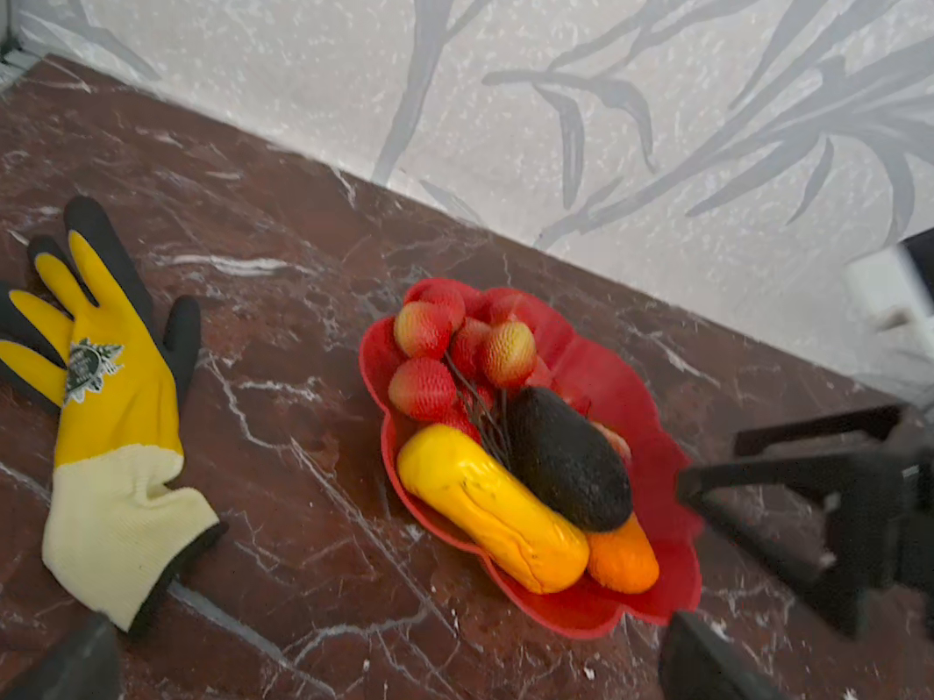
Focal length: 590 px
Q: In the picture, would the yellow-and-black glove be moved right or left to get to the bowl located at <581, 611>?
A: right
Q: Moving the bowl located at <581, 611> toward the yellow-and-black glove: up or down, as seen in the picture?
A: up
